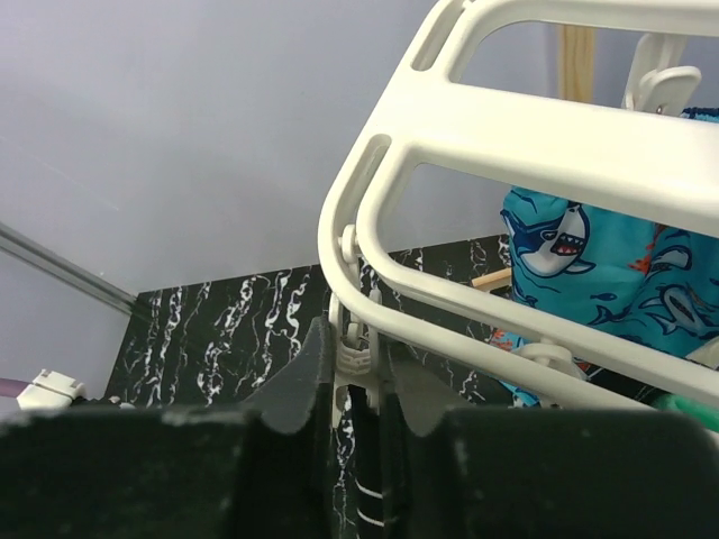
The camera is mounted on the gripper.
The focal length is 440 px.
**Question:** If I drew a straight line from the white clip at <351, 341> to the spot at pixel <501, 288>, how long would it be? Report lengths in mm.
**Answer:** 523mm.

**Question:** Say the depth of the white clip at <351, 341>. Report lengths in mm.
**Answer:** 132mm.

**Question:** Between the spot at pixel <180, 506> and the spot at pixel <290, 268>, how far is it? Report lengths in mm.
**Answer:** 757mm.

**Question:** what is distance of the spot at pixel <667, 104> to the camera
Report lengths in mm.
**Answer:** 146mm.

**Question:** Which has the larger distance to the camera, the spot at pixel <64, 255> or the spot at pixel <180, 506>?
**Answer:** The spot at pixel <64, 255>.

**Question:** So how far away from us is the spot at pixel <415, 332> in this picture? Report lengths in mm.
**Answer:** 109mm.

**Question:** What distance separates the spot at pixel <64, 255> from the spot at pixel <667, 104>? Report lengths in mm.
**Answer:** 892mm.

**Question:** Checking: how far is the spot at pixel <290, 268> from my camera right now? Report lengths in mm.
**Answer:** 777mm.

